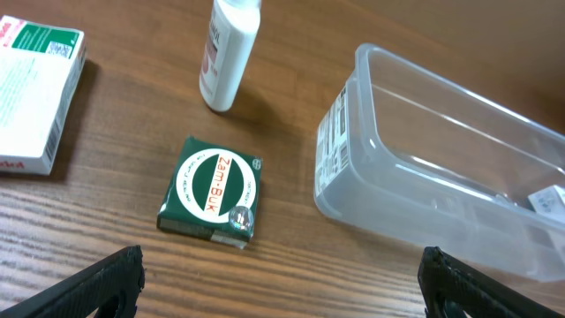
[request] Roughly how far is the printed label at 334,151 from the spot at 139,27 in the actual scene? Answer in a sentence.
[reply] That's roughly 237 mm.
[request] Order the spot at 139,27 and the spot at 416,230 by distance to the camera: which is closest? Tell me briefly.
[reply] The spot at 416,230, I think.
[request] Estimate how far from the lens the printed label at 334,151 is. Tell me briefly.
[reply] Looks like 236 mm.
[request] Which is nearer to the camera, would you say: the spot at 336,110 or the spot at 342,159? Answer in a sentence.
[reply] The spot at 342,159 is nearer the lens.
[request] What distance separates the spot at 287,234 from the camera? Tell me briefly.
[reply] 228 mm, roughly.
